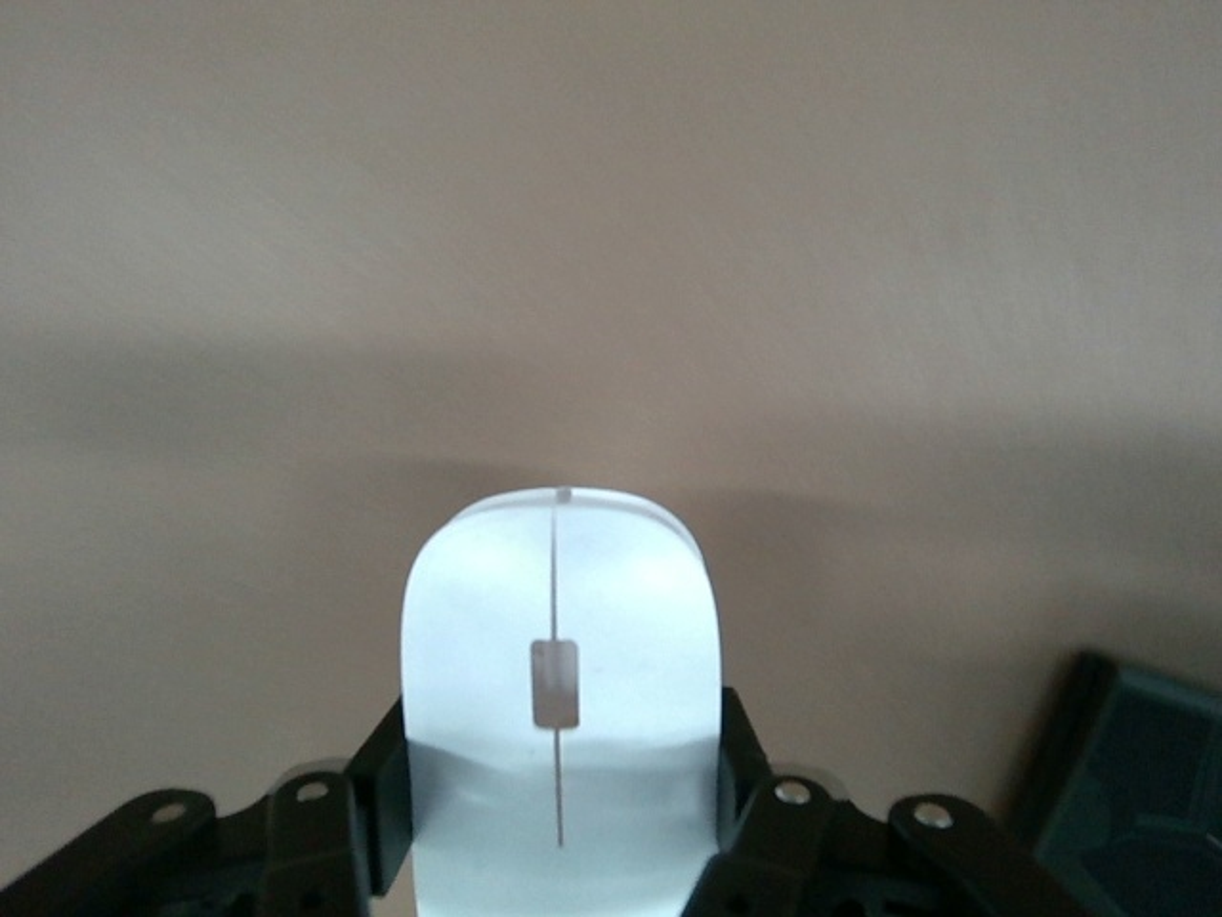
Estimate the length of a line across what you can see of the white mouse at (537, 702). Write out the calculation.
Physical size ~ 5.3 cm
Edges: (403, 702), (718, 702)
Apparent size = 718 - 403 = 315 px
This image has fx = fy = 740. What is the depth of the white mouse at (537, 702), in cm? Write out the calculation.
Depth = focal length * physical size / apparent size = 740 * 5.3 / 315 = 12.5 cm
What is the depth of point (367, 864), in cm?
11.6
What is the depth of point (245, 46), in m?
0.184
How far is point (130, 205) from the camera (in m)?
0.191
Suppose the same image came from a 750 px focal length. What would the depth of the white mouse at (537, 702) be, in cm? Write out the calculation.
Depth = focal length * physical size / apparent size = 750 * 5.3 / 315 = 12.6 cm
